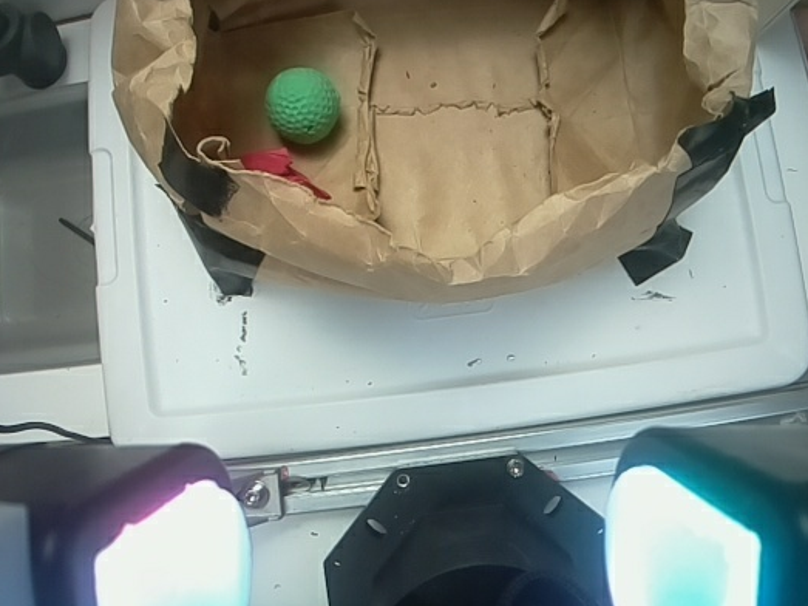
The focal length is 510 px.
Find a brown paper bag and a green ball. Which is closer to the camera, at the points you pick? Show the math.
Brown paper bag: at (502, 153), depth ≈ 29.6 cm
Green ball: at (300, 99), depth ≈ 26.8 cm
Depths: 26.8 < 29.6
Closer to the camera: green ball
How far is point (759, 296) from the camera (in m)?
0.285
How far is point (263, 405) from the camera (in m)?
0.289
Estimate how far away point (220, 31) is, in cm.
29.9
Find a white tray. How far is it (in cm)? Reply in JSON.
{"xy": [283, 370], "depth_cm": 29.1}
